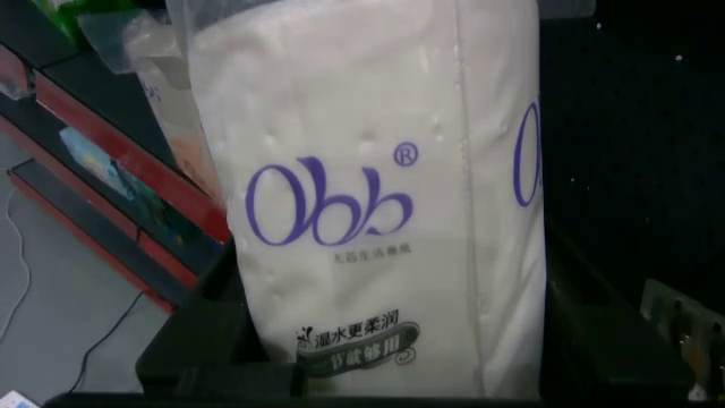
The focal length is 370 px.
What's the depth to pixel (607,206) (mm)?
roughly 472 millimeters

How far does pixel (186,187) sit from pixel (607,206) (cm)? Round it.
roughly 53 centimeters

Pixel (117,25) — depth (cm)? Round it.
roughly 34 centimeters

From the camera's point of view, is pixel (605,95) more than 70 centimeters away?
no

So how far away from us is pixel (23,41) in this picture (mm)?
roughly 574 millimeters

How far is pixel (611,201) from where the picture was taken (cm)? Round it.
roughly 47 centimeters

